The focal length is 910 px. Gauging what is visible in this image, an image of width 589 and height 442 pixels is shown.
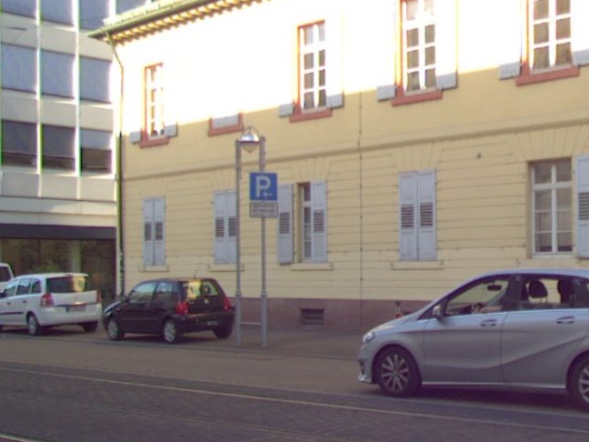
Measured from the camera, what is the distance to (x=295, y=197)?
23899 millimetres

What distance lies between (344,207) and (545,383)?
13.3m

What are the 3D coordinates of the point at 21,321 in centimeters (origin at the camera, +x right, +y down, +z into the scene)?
(-721, 264, 2561)

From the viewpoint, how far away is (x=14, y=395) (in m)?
11.9

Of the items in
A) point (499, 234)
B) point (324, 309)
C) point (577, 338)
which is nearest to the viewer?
point (577, 338)

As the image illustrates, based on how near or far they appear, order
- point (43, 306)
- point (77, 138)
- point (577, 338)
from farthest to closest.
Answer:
1. point (77, 138)
2. point (43, 306)
3. point (577, 338)

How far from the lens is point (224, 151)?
2614cm

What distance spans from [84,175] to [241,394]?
110ft

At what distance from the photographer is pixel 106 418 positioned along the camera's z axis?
9.37 m

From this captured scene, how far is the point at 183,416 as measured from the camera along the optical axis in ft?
31.5

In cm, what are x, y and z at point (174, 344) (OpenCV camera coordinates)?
(-262, 270, 2078)

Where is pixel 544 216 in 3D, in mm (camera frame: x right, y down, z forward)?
(5382, -101, 18971)

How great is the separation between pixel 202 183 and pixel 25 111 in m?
17.8

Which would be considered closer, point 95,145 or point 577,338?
point 577,338

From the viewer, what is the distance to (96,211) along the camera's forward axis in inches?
1712

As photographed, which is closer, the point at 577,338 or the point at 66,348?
the point at 577,338

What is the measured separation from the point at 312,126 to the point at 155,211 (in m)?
7.10

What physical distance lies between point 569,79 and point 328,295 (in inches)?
324

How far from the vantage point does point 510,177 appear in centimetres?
1892

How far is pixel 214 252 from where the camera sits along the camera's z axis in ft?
86.5

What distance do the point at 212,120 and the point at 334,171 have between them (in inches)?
203

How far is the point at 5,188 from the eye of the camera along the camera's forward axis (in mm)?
41066

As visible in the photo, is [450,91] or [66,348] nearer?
[450,91]
